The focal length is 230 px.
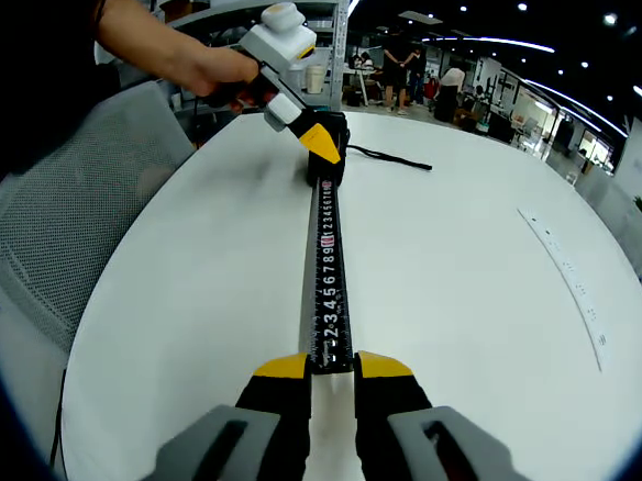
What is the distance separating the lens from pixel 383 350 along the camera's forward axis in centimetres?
15.2

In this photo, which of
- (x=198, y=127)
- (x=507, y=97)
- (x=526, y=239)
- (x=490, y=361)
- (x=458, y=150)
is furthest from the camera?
(x=507, y=97)

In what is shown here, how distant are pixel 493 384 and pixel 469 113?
197.20 inches

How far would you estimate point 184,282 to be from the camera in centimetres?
18.8

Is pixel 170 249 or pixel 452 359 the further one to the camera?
pixel 170 249

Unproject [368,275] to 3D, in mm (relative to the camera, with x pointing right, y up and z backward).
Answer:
(42, -31, -201)

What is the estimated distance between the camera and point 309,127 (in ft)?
0.752

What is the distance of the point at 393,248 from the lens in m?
0.224

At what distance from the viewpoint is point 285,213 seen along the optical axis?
25.9 cm

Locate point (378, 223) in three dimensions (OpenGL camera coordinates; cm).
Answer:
(6.3, 1.9, -25.0)

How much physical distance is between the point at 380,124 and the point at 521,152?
61.8cm

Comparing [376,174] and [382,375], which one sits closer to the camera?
[382,375]

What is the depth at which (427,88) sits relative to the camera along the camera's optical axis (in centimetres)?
383.9

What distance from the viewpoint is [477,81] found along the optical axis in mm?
3545

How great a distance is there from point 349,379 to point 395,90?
4.721m

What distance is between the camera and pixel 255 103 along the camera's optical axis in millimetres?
227

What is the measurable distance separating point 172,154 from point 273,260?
0.327m
